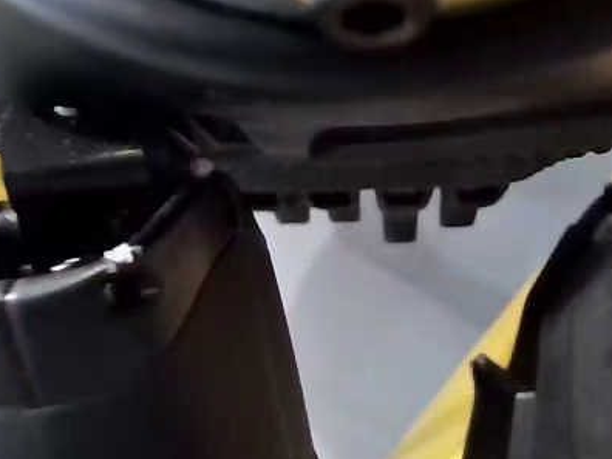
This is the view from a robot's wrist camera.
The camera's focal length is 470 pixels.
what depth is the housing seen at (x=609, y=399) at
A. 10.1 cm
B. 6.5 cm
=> A.
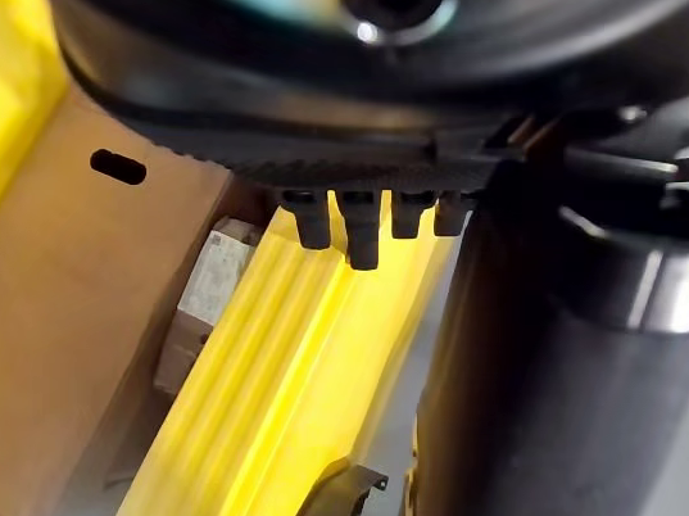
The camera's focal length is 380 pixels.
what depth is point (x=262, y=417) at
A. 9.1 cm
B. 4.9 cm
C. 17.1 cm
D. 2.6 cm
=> C.
